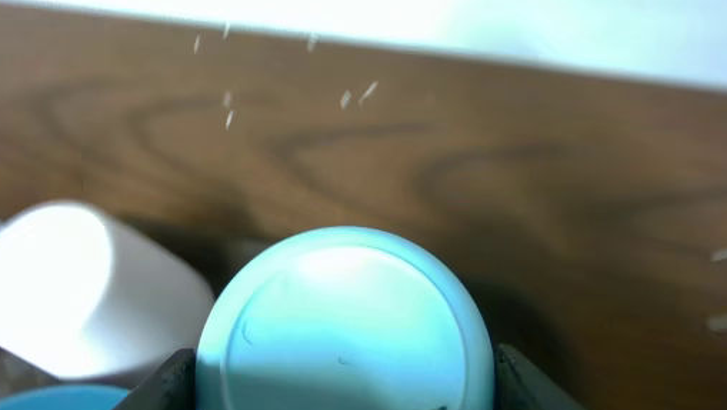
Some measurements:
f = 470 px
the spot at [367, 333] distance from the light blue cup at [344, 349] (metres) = 0.005
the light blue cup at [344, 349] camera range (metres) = 0.081
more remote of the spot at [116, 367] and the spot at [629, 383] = spot at [629, 383]
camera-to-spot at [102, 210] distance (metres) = 0.284
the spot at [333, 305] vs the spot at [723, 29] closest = spot at [333, 305]
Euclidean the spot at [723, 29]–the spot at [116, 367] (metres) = 0.350
